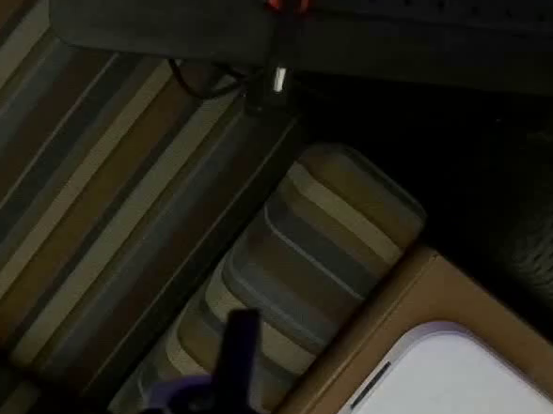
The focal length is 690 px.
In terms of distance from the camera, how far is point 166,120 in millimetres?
823

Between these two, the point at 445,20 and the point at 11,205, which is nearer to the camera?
the point at 445,20

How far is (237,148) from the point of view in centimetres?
82.9

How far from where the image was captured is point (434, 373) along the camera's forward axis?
0.607 m

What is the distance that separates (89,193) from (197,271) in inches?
6.07

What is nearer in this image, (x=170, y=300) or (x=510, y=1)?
(x=510, y=1)

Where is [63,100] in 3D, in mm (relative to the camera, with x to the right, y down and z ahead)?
(-241, -120, 818)

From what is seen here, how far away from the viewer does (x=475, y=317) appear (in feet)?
2.095

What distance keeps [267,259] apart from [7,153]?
0.359 metres

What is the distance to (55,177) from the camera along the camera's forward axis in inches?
32.55

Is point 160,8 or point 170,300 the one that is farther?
point 170,300

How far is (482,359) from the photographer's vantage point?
607 millimetres

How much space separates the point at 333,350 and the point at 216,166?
27.7 centimetres

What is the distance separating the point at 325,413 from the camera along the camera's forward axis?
25.05 inches

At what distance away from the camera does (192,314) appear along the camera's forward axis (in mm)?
693

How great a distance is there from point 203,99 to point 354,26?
0.315 metres

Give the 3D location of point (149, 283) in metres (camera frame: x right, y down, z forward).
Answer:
(-0.153, 0.093, 0.845)
